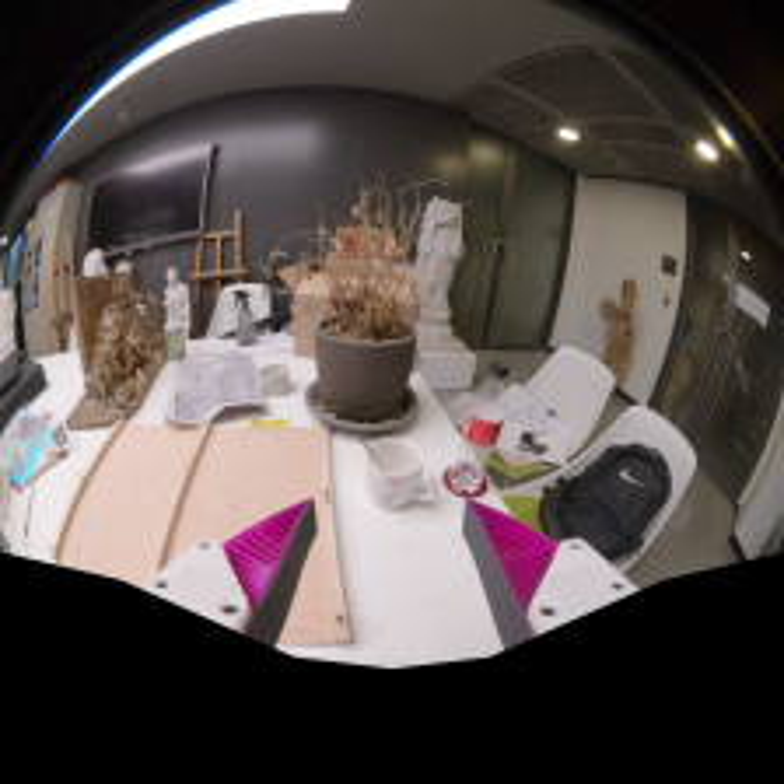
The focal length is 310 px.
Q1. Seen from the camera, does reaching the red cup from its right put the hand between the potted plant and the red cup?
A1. no

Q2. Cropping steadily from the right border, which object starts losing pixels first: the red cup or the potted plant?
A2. the red cup

